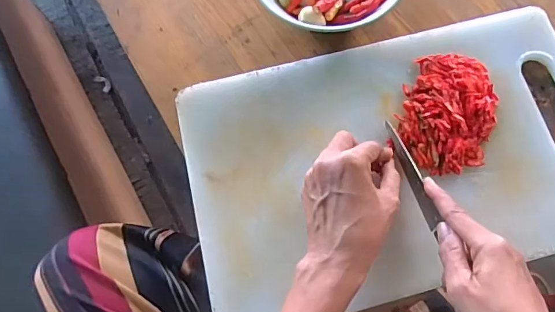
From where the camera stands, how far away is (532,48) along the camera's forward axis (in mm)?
442

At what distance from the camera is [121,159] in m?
1.13

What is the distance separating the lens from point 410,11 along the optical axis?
48.6 cm

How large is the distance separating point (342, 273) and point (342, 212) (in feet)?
0.15

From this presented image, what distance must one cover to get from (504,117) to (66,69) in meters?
1.00

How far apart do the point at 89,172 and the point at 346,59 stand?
0.56 meters

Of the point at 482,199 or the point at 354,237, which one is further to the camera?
the point at 482,199

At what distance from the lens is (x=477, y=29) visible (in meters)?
0.46

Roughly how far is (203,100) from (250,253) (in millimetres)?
154

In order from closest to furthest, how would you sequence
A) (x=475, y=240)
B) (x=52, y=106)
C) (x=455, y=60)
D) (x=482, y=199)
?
(x=475, y=240) → (x=482, y=199) → (x=455, y=60) → (x=52, y=106)

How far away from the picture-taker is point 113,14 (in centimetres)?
51.7

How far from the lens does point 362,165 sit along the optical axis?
1.147ft

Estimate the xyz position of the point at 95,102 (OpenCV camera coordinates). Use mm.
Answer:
(-432, -130, 1165)

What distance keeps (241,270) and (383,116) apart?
0.20 m

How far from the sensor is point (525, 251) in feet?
1.25

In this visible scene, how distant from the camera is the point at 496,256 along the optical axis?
0.31 meters

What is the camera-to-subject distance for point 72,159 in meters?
0.78

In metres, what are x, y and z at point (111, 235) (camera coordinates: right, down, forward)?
(-0.167, 0.081, 0.492)

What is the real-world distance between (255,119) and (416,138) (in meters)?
0.15

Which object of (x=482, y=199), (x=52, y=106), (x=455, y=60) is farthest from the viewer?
(x=52, y=106)

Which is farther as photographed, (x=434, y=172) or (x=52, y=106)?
(x=52, y=106)

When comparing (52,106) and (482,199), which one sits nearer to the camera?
(482,199)

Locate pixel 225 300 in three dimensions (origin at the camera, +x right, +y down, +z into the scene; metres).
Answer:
(-0.043, 0.123, 0.399)
